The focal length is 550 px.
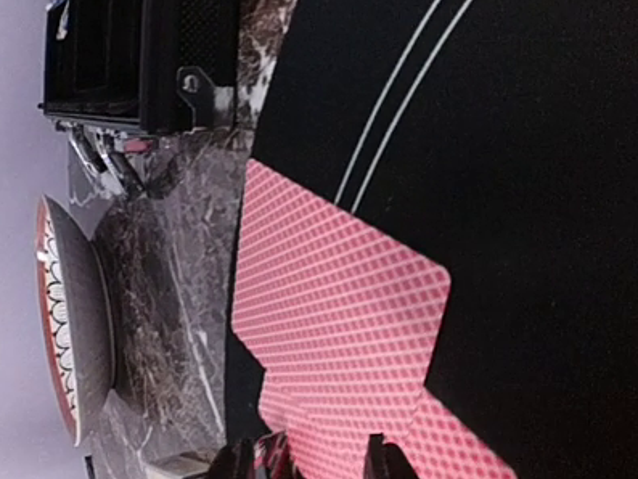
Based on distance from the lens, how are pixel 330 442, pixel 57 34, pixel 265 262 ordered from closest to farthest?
pixel 330 442 → pixel 265 262 → pixel 57 34

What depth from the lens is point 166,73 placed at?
0.164m

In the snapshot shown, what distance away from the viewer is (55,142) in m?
0.530

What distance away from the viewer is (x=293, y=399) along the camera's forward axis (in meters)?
0.163

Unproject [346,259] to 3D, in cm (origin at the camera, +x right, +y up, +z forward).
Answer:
(0.7, -0.5, 13.4)

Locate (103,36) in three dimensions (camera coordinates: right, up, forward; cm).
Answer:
(-13.1, 12.1, 29.9)

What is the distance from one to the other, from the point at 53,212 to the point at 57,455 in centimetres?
40.7

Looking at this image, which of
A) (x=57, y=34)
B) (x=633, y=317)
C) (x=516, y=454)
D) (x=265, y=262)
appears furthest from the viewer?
(x=57, y=34)

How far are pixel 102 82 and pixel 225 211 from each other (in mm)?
134

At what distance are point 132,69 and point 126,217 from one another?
11.9 centimetres

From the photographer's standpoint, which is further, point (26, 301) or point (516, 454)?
point (26, 301)

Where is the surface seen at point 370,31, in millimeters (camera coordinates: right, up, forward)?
(12, 47, 119)

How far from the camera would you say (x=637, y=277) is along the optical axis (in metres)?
0.074

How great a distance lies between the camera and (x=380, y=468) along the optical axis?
84 mm

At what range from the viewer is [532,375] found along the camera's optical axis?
0.093 m

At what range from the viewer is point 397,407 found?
124mm

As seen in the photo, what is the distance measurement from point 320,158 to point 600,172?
76mm

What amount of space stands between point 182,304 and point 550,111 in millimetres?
197

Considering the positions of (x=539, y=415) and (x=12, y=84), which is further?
(x=12, y=84)

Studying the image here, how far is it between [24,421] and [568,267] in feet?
2.166

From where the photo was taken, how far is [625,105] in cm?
7.3

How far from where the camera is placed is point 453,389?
109 millimetres

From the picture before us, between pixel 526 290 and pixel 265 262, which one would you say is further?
pixel 265 262
